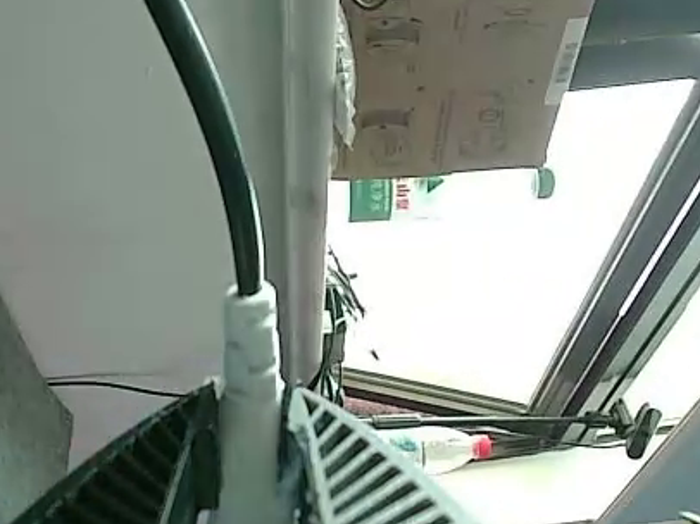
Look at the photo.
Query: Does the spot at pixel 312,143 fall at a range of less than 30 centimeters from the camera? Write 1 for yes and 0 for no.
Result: 0
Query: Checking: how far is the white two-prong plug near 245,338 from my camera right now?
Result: 12.5 centimeters
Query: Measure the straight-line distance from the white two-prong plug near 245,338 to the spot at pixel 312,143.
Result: 38.9 centimeters
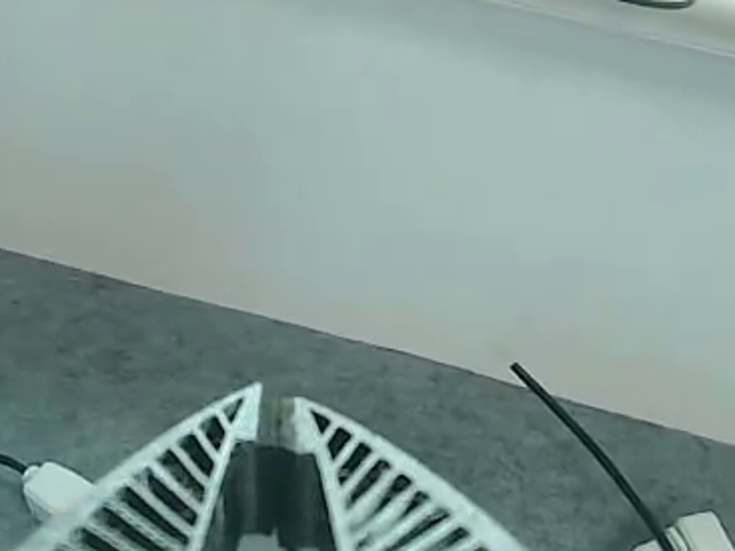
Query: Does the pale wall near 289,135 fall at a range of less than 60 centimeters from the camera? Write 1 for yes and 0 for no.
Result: 1
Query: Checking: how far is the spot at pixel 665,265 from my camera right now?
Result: 44.7 centimeters
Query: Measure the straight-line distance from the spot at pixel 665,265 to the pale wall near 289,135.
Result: 19.6 centimeters
